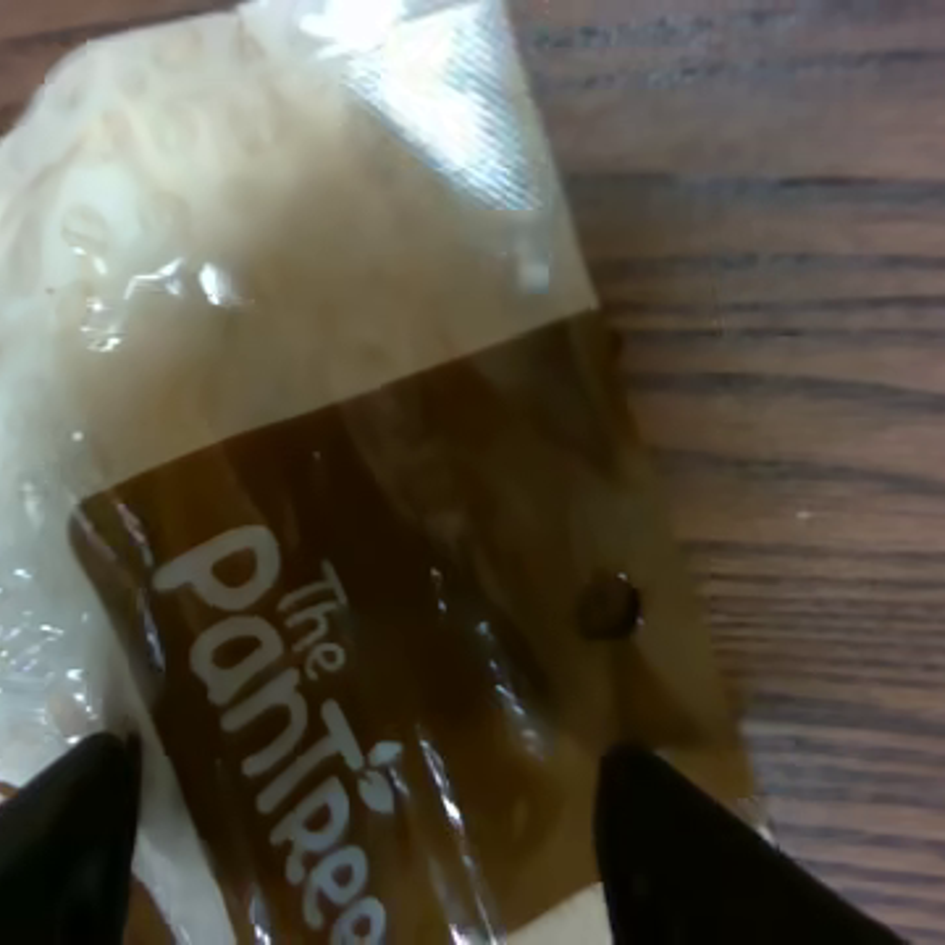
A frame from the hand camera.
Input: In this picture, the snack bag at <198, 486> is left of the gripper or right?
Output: Left.
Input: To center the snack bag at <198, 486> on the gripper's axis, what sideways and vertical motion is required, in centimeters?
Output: Left: 1.9 centimeters; up: 3.0 centimeters.
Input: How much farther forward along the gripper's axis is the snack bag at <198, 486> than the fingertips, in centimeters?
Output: 1.3 centimeters.
